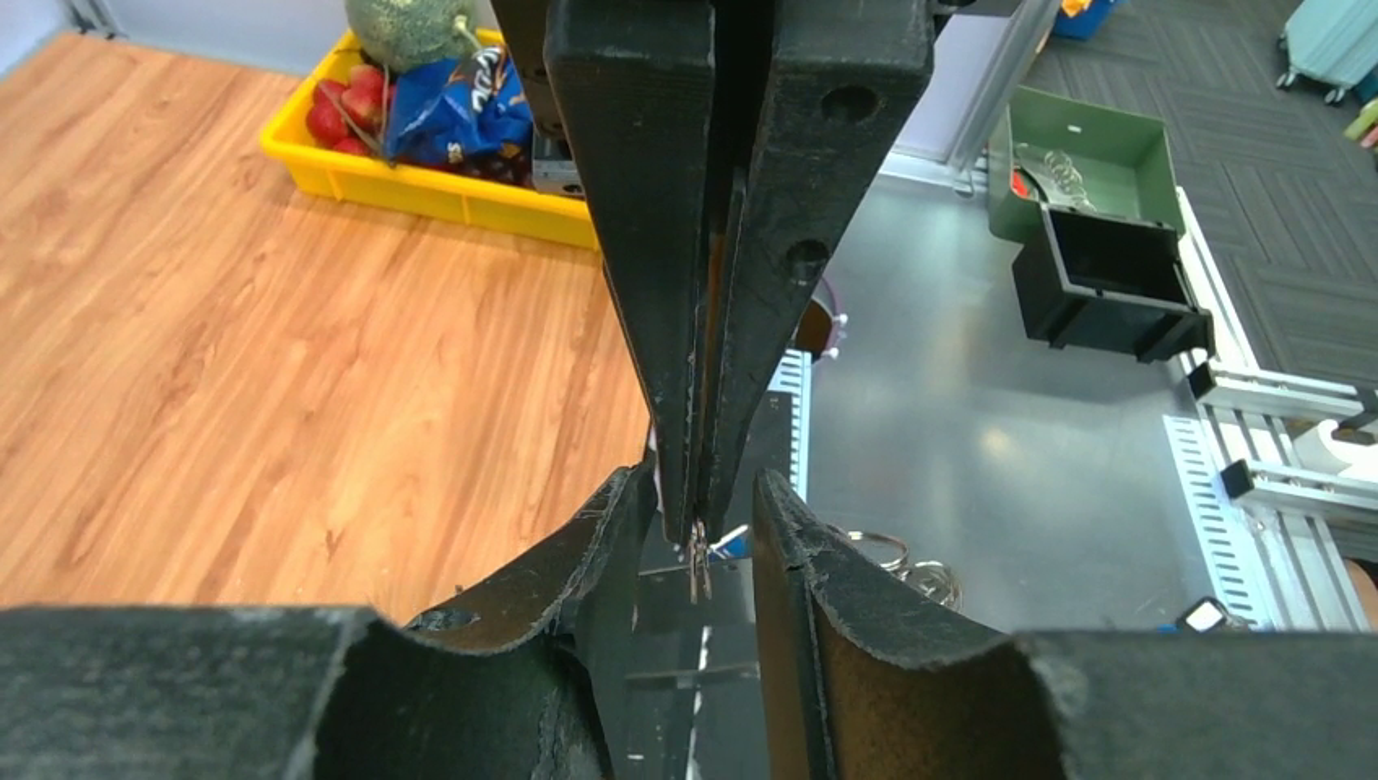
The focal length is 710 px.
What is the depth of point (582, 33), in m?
0.09
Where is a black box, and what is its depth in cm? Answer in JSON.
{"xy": [1083, 299], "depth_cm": 62.0}
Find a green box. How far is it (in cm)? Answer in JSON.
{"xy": [1112, 142], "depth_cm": 83.5}
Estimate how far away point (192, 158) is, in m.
0.67
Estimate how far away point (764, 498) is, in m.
0.13
